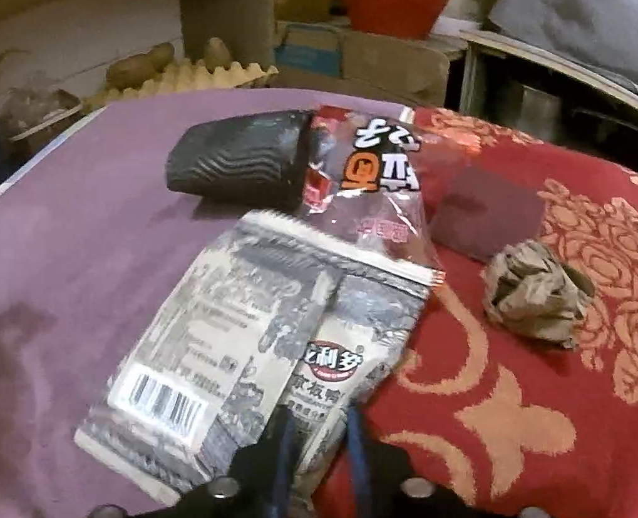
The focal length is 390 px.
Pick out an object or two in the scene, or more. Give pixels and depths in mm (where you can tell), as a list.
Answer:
- crumpled brown paper ball (536, 292): 131 mm
- black roll (236, 164): 194 mm
- red patterned cloth (599, 436): 114 mm
- clear red-printed wrapper (367, 179)
- grey-and-white snack wrapper (255, 342): 128 mm

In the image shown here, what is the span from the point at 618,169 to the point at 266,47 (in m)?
0.63

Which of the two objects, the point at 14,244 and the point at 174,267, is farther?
the point at 14,244

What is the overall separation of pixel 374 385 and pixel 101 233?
18.4 cm

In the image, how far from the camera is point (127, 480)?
0.10m

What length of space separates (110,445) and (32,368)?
69mm

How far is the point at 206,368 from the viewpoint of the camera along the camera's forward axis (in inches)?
4.73

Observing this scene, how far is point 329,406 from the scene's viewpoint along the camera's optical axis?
12.1 centimetres

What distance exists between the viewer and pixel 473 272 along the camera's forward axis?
185 millimetres

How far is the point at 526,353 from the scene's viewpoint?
0.483 ft

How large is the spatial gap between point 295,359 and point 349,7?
0.73 metres

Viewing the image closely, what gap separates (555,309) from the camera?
0.445 ft

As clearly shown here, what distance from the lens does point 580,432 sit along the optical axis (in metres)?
0.12

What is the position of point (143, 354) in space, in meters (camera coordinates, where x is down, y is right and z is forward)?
(0.032, -0.063, 0.123)

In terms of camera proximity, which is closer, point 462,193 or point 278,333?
point 278,333

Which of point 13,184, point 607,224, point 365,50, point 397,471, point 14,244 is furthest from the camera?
point 365,50

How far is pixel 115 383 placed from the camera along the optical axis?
0.384 feet

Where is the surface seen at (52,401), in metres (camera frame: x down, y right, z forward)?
(0.055, -0.113, 0.126)
